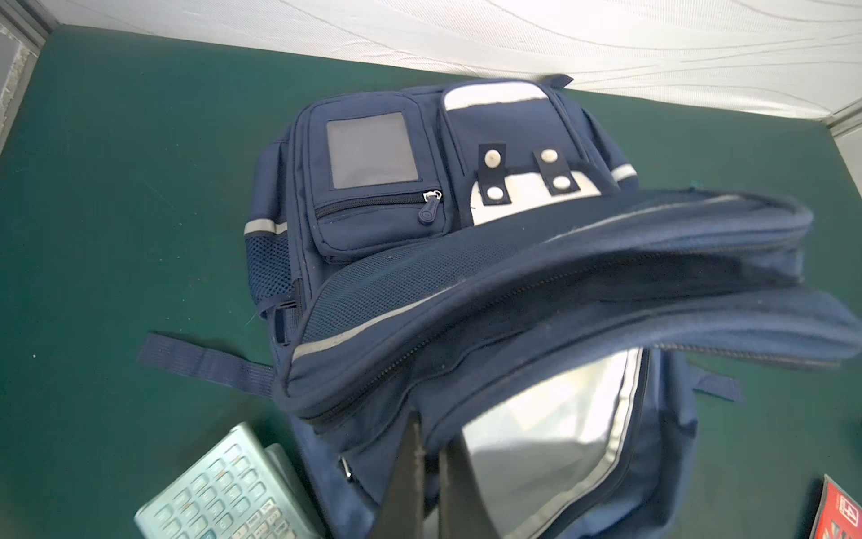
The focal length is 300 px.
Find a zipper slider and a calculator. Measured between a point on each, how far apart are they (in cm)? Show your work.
Zipper slider: at (432, 197), depth ~ 25.5 cm
Calculator: at (235, 497), depth ~ 21.9 cm
Difference across the image ~ 25.6 cm
Depth difference = 25.5 - 21.9 = 3.6 cm
Distance = sqrt(difference across the image**2 + depth difference**2) = sqrt(25.6**2 + 3.6**2) = 25.9 cm
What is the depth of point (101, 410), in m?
0.253
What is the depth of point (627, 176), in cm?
28.2
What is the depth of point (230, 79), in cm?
35.7
